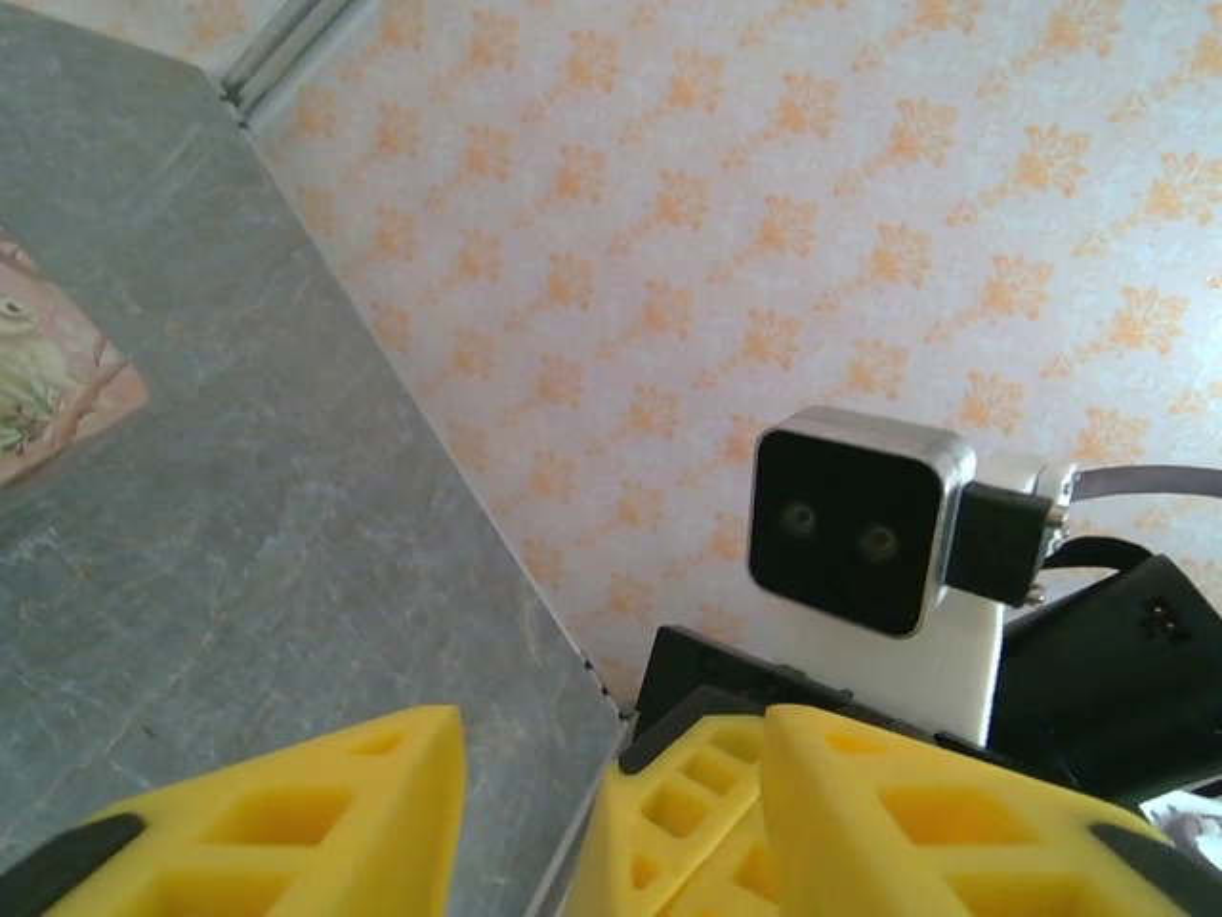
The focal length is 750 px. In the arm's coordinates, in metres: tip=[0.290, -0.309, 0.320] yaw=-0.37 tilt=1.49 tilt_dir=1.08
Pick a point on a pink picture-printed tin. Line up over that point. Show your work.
Pink picture-printed tin: at (50, 381)
Spot straight below the gripper: below the image
Offset right in the image ≈ -0.091 m
Offset up in the image ≈ 0.207 m
Image right, in the arm's axes = (cos(yaw), sin(yaw)) = (cos(-0.37), sin(-0.37)) = (0.932, -0.362)
Image up, in the arm's axes = (-sin(yaw), cos(yaw)) = (0.362, 0.932)
Move = offset right × image right + offset up × image up = -0.091 × (0.932, -0.362) + 0.207 × (0.362, 0.932) = (-0.010, 0.226) m
New position = tip + move = (0.290, -0.309) + (-0.010, 0.226) = (0.280, -0.083) m
Length of the move = √((-0.010)² + 0.226²) = 0.226 m
Already lined up (within 0.02 m)? 0.226 ≥ 0.02, so no
